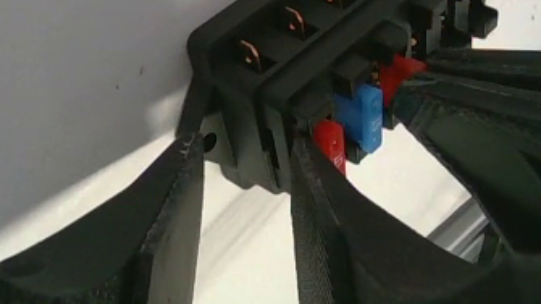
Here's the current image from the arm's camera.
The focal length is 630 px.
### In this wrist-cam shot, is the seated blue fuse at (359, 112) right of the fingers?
Yes.

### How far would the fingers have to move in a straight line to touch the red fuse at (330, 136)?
1.2 inches.

